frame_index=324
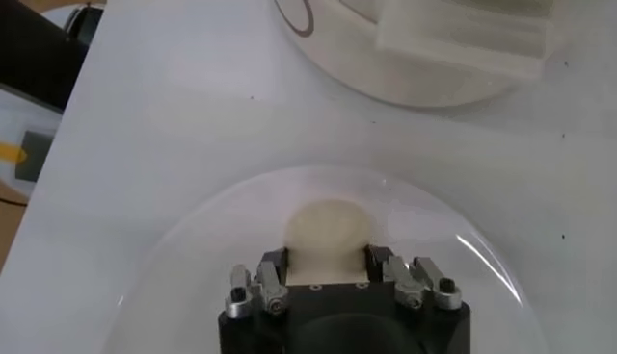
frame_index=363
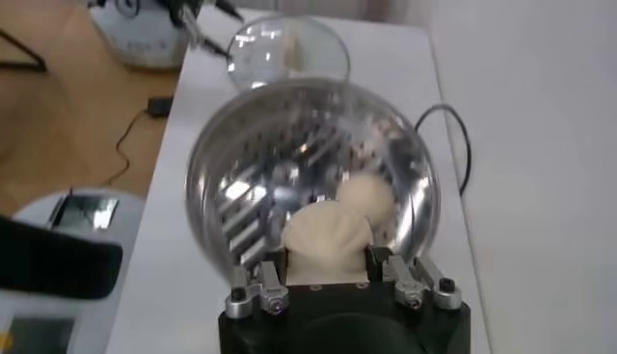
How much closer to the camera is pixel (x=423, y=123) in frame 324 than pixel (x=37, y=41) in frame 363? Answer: 133.6 cm
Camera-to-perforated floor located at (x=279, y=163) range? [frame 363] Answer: 45.6 cm
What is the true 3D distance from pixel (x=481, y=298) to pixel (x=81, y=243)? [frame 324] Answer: 31.9 cm
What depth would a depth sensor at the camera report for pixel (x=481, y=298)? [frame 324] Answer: 24.9 cm
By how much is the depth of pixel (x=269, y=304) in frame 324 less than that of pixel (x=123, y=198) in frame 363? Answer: 95.1 cm
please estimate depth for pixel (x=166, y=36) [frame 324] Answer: 29.2 cm
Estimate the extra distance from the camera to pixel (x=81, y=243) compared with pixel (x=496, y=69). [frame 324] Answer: 9.4 cm
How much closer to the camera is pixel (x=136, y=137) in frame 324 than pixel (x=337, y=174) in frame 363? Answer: 18.8 cm
